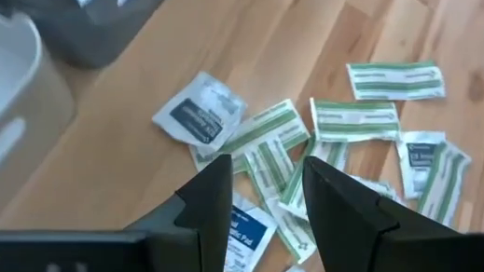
Along the viewing direction, how far away is the white packet located at (200, 116)? 219 mm
Is the gripper going to be short of the narrow green-and-white strip packet located at (438, 202) even after moving 230 mm in the direction it points? (Y/N) N
Tell me the horizontal and vertical moves to align the end effector with the narrow green-and-white strip packet located at (438, 202). right 149 mm; down 92 mm
Give me the side offset to the white packet located at (200, 116), measured from the fingertips. left 43 mm
